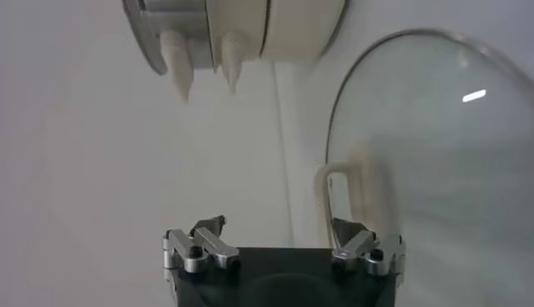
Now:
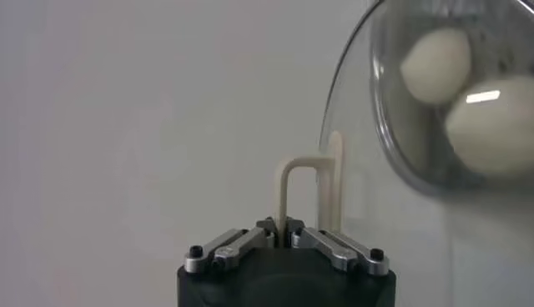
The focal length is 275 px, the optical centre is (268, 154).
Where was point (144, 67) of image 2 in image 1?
out of view
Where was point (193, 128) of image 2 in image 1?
[50, 94]
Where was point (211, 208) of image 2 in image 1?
[74, 165]
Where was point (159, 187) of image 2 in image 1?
[18, 150]
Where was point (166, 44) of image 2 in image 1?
[12, 17]
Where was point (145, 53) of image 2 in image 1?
out of view
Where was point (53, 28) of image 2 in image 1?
out of view
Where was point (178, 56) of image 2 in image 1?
[28, 28]
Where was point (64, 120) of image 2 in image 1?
out of view
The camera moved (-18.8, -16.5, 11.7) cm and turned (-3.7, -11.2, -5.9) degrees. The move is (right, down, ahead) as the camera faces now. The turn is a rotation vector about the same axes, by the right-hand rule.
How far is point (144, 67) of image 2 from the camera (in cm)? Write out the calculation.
In image 1: out of view, so can't triangulate
Estimated depth ~ 53.1 cm
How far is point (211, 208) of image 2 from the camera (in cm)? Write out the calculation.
In image 1: (74, 165)
Lens distortion: small
Without the rotation = (74, 165) rotated by (3.7, 11.2, 5.9) degrees = (146, 132)
Parallax in y = 132 - 208 = -76 px
Pixels from centre = 132 - 154 = -22 px
Depth = (focal length * move down - pixels from centre * move ahead) / parallax = (275 * (-16.5) - (-22) * 11.7) / (-76) = (-4537.5 - (-257.4)) / (-76) = -4280.1 / (-76) = 56.3 cm
